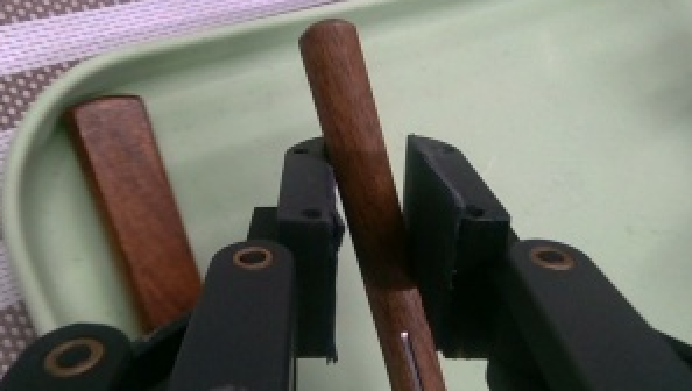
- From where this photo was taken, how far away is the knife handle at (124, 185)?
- Roughly 10 cm.
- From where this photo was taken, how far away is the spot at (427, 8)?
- Roughly 17 cm.
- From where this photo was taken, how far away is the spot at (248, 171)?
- Roughly 13 cm.
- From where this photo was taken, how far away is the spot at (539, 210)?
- Roughly 19 cm.
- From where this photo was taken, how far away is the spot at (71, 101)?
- Roughly 10 cm.
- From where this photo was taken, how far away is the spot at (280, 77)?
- Roughly 14 cm.
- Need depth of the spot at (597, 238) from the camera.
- Roughly 21 cm.
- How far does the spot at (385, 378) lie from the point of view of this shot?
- Roughly 14 cm.
